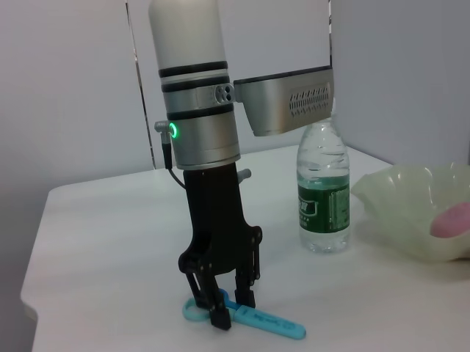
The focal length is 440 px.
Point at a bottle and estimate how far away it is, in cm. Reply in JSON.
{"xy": [323, 189], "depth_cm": 49.5}
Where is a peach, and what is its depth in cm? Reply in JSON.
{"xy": [452, 221], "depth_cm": 48.5}
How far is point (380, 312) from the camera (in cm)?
41.5
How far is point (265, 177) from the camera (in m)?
0.80
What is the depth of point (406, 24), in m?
0.71
